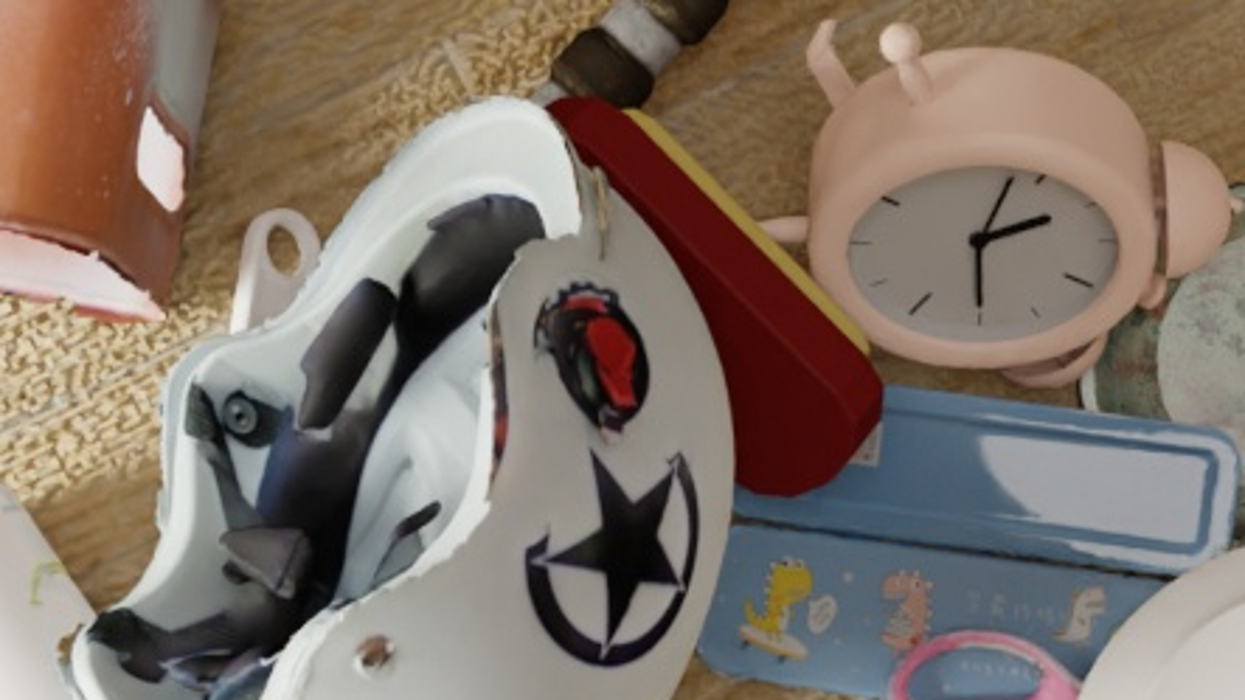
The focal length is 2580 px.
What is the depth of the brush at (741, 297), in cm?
96.6
